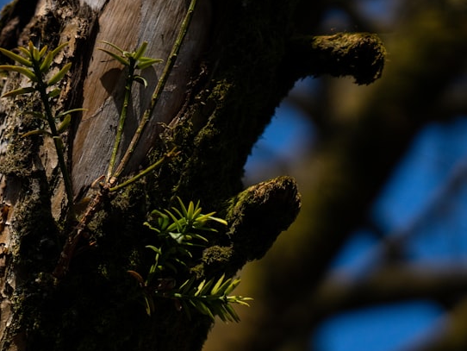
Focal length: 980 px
### Pixel <139, 25> and the small green sprout near <46, 95>: distance (cm)? Digits only.
13

### How much is the distance from pixel <0, 254> to pixel <248, 247> (cm)? Digits only.
17

### How far does the small green sprout near <46, 95> lie from the point of view of this shot (cm)? Digits only.
59

